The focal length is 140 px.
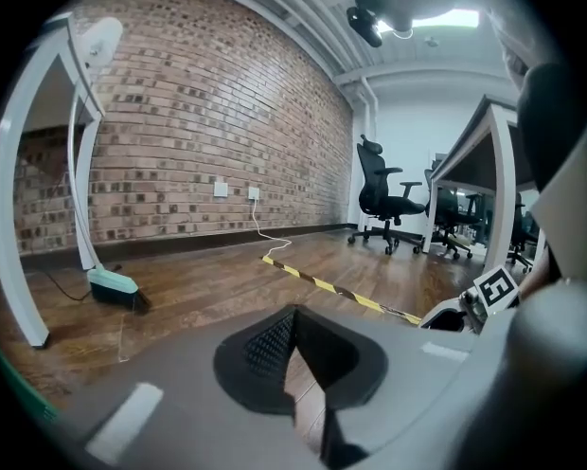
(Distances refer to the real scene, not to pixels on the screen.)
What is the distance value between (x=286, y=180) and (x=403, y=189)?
1885 mm

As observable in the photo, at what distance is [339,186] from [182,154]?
6.658 ft

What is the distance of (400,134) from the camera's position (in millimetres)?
1691

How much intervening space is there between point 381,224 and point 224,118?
244.9 centimetres

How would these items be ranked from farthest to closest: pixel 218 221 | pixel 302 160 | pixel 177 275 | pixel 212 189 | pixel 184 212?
pixel 302 160 → pixel 218 221 → pixel 212 189 → pixel 184 212 → pixel 177 275

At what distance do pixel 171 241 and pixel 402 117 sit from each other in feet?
10.85

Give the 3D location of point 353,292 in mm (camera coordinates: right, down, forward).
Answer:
(226, 217, 493)

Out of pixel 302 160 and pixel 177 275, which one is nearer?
pixel 177 275

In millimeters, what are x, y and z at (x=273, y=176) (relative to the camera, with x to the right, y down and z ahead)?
(-173, -494, 1151)

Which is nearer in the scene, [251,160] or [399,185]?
[251,160]

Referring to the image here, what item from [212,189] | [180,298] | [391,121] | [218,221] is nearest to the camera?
[180,298]

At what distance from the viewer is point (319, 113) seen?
1.44 m

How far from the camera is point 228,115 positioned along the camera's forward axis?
0.75 metres

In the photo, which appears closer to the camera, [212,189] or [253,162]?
[212,189]

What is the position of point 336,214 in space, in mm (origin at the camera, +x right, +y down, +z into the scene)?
(678, -321, 2179)

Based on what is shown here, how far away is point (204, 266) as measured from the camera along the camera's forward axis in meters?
0.60

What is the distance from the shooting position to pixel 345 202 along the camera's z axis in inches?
93.20

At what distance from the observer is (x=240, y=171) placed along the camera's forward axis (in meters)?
0.93

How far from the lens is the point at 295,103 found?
1147 millimetres

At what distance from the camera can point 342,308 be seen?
0.40 metres

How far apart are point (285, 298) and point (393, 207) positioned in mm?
1133

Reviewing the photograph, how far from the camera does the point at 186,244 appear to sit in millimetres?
740

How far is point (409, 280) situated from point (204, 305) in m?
0.87
